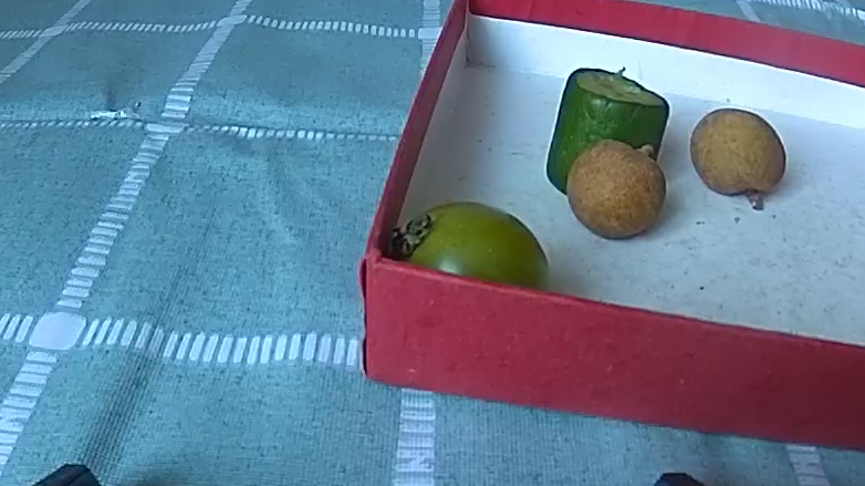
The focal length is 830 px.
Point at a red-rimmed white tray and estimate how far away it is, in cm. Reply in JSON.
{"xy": [815, 359], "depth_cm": 14.7}
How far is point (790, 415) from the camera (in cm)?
16.0
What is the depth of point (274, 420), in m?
0.175
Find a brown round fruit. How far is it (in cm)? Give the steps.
Position in the image: (612, 184)
Edges: (602, 236), (627, 145)
Span in pixels = sqrt((627 - 602)**2 + (236 - 145)**2) = 94 px
Real span ~ 2.5 cm
Depth = focal length * real span / span in pixels = 830 * 2.5 / 94 = 22.1 cm
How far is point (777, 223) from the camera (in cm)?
23.4
